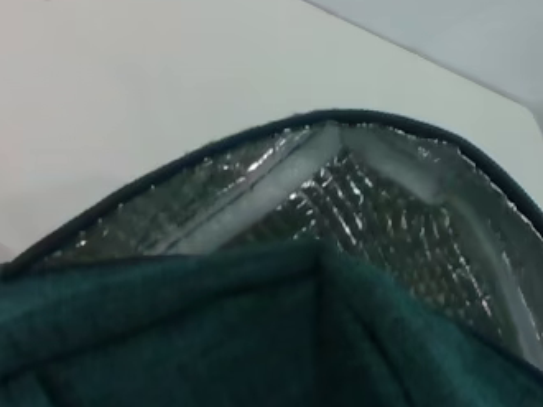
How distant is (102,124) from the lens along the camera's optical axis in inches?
17.51

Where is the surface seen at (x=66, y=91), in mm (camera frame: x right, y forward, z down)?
(-87, 435, -47)

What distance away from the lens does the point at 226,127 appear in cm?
52.4

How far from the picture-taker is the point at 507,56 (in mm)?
812

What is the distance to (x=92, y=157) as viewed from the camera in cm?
43.1

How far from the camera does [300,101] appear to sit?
0.60 m

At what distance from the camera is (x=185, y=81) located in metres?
0.51

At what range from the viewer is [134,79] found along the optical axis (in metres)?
0.48

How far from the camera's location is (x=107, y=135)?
444mm

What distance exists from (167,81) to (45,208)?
4.86 inches

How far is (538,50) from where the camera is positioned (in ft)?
2.67

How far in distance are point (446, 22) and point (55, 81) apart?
374 mm

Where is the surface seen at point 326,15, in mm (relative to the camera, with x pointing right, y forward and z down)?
(37, 667, -124)

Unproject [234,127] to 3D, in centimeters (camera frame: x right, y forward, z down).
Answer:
(-1.9, 52.9, -4.0)

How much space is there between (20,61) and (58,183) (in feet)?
0.18
